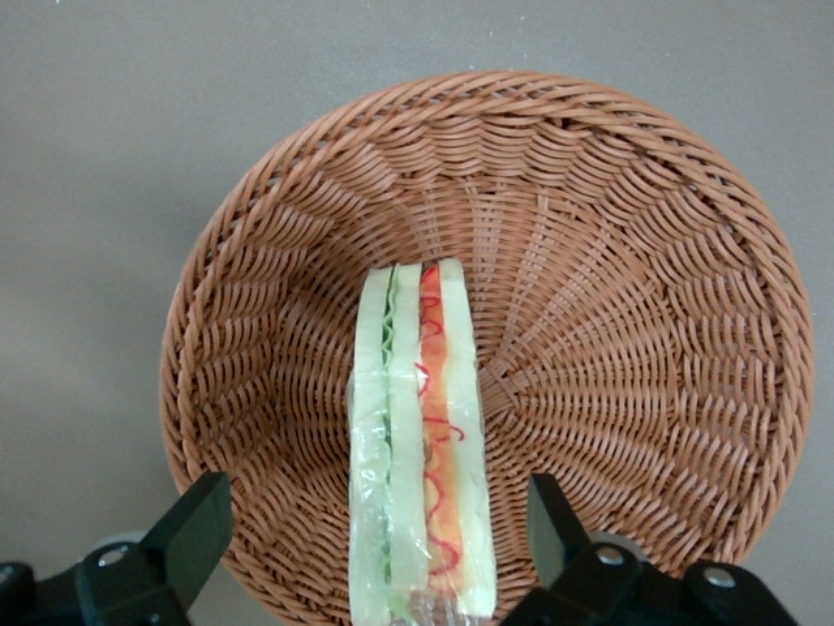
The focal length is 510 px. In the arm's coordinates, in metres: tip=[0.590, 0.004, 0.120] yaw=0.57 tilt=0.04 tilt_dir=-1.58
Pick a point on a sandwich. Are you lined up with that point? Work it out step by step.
Sandwich: pixel (421, 442)
Going straight down, the gripper lands at: (387, 455)
Gap right in the image ~ 0.012 m
Gap up in the image ~ 0.003 m
Image right, in the arm's axes = (cos(yaw), sin(yaw)) = (cos(0.57), sin(0.57)) = (0.842, 0.540)
Image up, in the arm's axes = (-sin(yaw), cos(yaw)) = (-0.540, 0.842)
Move = gap right * image right + gap up * image up = 0.012 * (0.842, 0.540) + 0.003 * (-0.540, 0.842) = (0.008, 0.009) m
Goal = tip + move = (0.590, 0.004) + (0.008, 0.009) = (0.598, 0.013) m
Distance to move = sqrt(0.008**2 + 0.009**2) = 0.012 m
Lined up (within 0.02 m)? 0.012 < 0.02, so yes
